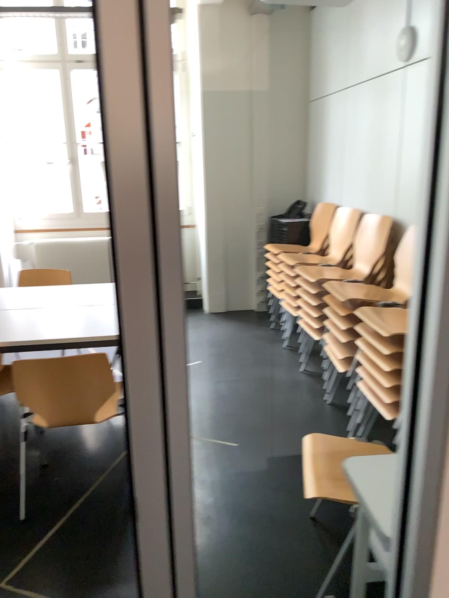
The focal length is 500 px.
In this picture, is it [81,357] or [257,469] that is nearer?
[81,357]

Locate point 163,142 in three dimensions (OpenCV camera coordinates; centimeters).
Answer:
(-8, -20, 67)

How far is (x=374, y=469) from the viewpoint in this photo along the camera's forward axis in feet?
4.12

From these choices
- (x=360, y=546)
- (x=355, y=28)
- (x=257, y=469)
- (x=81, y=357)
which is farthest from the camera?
(x=355, y=28)

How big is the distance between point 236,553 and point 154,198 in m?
1.88

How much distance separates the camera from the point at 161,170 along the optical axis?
0.67 meters

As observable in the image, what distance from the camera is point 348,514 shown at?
7.18 ft

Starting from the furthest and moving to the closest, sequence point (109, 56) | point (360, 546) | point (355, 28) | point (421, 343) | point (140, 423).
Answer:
point (355, 28) > point (360, 546) > point (421, 343) > point (140, 423) > point (109, 56)

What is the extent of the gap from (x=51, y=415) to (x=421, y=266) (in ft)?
6.33

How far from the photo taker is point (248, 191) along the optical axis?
2.31m

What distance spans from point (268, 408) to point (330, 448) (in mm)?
757

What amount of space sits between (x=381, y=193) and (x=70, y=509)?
260cm

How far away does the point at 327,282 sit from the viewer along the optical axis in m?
2.54

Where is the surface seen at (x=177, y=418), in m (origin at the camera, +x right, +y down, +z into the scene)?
(-0.07, 0.20, 0.77)

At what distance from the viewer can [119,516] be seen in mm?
2344

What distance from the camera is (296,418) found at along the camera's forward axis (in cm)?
283

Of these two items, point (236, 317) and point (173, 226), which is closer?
point (173, 226)

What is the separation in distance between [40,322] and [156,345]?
90.7 inches

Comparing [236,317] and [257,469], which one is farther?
[257,469]

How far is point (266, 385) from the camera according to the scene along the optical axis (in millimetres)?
2656

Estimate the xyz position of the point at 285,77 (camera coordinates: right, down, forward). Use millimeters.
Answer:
(285, -994, 2293)

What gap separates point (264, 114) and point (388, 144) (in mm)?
1258

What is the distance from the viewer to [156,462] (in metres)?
0.79
